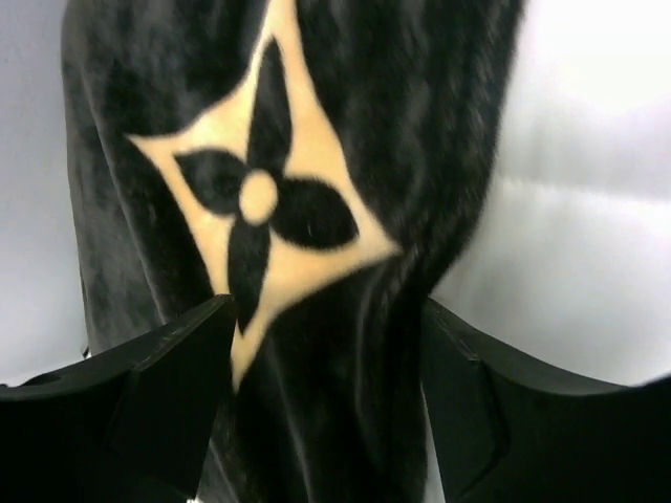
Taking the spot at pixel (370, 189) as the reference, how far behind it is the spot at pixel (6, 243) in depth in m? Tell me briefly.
0.251 metres behind.
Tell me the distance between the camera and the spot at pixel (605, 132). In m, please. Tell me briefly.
Approximately 0.102 metres.
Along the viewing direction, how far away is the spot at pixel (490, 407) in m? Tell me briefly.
Roughly 0.074 metres.
